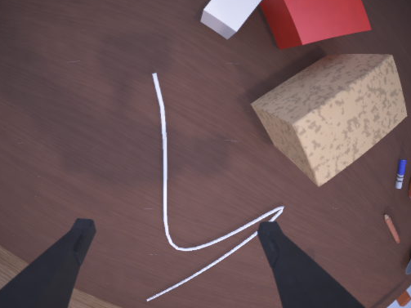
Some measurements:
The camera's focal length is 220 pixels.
Is the target, the box at (333, 111), left or right of where the fingers are? right
What's the lateral misalignment of the pen at (391, 228) relative to the jaws in meters? Count right as positive. +0.340
Compute the displacement from the fingertips to the block at (232, 6) in the end-effector frame. Report lengths in meters. Use signs: + is right and down and forward. (+0.037, -0.123, +0.066)
How far are the fingers' ends from the battery in meters? 0.308
